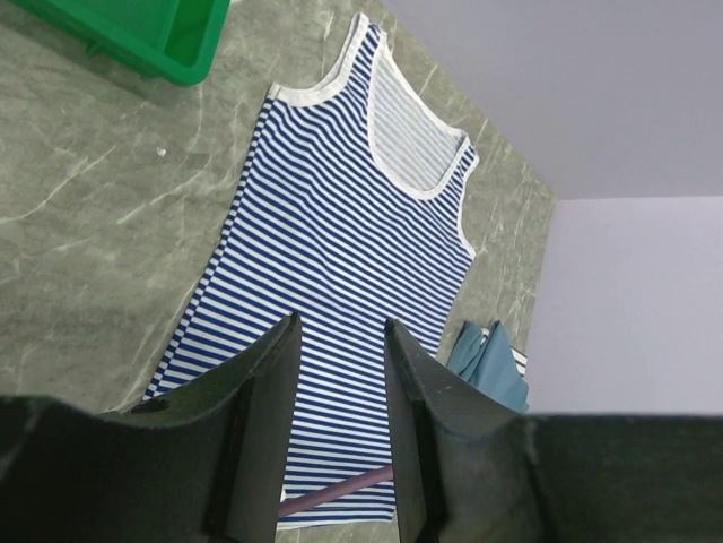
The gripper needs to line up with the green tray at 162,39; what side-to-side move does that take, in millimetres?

152 to the left

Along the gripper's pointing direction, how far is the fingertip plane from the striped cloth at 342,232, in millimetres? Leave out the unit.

274

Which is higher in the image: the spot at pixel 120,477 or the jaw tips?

the jaw tips

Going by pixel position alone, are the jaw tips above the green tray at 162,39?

no

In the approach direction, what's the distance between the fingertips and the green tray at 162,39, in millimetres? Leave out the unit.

274

